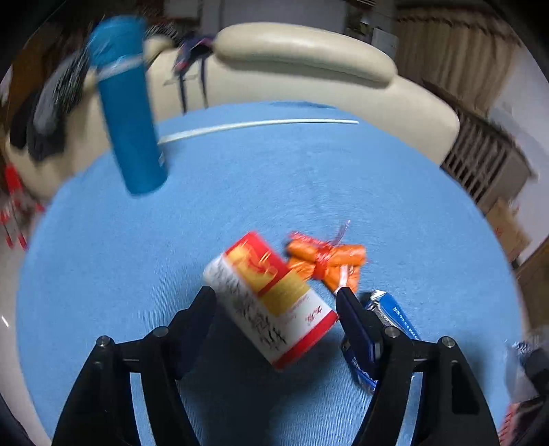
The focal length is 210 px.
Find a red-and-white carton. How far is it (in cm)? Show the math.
Location: (268, 298)
Edges: (237, 326), (296, 272)
Apparent size = sqrt((296 - 237)^2 + (326 - 272)^2) = 80 px
Physical size ≈ 5.0 cm
Distance = focal length * physical size / apparent size = 210 * 5.0 / 80 = 13.1 cm
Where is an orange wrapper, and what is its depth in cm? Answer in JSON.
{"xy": [326, 261], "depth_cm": 16.9}
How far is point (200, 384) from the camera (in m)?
0.12
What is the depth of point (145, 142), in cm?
18.0
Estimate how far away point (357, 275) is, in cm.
17.3
